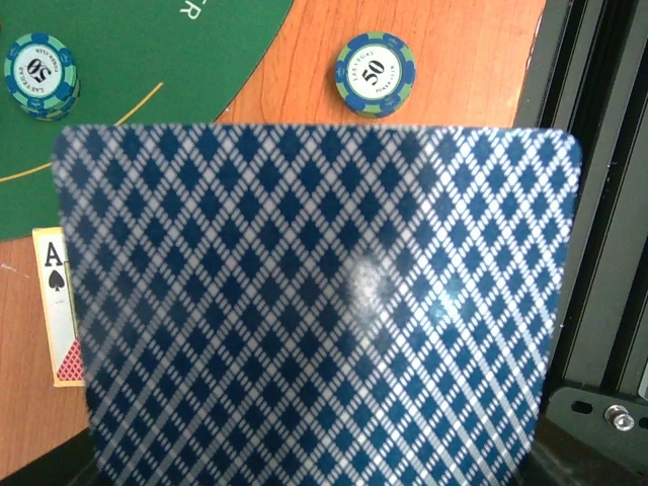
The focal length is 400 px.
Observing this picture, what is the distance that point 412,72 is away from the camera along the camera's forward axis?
197mm

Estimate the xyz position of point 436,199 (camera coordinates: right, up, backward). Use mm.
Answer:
(13, 5, -43)

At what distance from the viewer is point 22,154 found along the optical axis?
233 millimetres

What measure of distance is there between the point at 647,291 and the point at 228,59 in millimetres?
260

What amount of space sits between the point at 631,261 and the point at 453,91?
132 millimetres

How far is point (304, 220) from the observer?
0.043 m

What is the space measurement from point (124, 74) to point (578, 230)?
0.874 feet

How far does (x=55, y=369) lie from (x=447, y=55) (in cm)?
27.7

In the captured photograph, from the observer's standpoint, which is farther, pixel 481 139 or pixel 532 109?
pixel 532 109

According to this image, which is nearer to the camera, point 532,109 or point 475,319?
point 475,319

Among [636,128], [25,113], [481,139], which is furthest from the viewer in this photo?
[25,113]

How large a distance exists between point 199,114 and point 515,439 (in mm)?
217

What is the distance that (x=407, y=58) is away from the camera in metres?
0.197

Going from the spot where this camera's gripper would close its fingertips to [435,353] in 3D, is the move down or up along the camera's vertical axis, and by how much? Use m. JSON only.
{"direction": "up", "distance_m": 0.022}

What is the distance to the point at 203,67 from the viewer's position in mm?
218

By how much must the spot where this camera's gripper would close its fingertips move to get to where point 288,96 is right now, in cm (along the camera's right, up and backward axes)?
(-1.8, 11.6, -12.2)

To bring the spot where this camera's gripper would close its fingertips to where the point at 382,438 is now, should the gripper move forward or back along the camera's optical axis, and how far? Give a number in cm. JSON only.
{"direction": "back", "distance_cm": 4.6}

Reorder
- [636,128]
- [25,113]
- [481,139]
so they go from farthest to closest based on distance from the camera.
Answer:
1. [25,113]
2. [636,128]
3. [481,139]

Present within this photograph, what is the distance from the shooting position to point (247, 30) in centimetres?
21.4

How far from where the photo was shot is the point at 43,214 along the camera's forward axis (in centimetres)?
23.5

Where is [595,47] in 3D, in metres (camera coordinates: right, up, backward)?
(0.147, 0.105, -0.208)

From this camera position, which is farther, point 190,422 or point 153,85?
point 153,85

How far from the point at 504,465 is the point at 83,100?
26.3cm

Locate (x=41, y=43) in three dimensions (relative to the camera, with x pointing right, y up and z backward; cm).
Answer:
(-15.0, 10.9, -21.1)

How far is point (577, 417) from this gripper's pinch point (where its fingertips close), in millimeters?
191

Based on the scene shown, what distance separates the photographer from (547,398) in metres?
0.217

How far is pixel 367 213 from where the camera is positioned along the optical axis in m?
0.043
